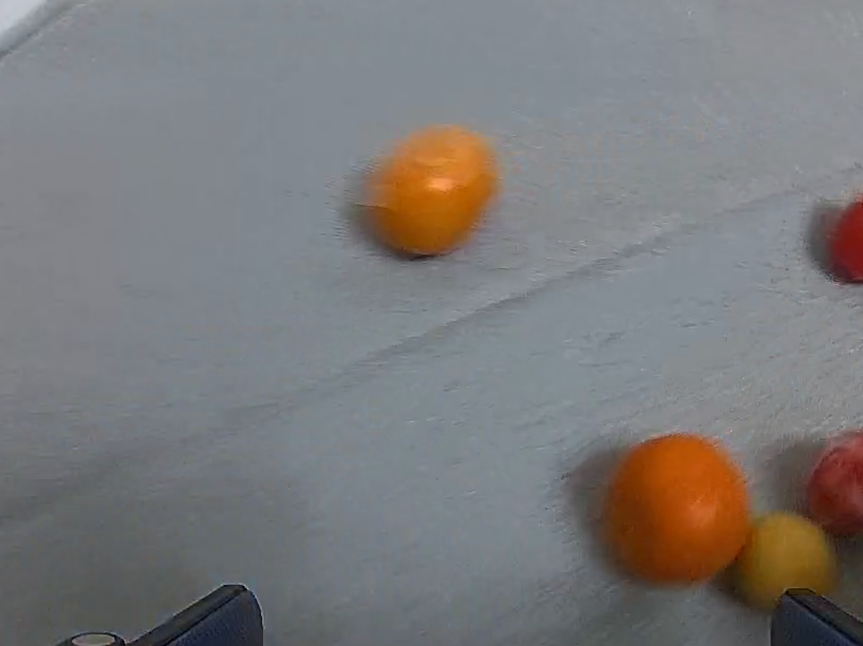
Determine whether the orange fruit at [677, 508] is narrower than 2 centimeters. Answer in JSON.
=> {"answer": false}
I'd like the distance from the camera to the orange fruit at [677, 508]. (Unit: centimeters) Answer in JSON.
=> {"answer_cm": 18.4}
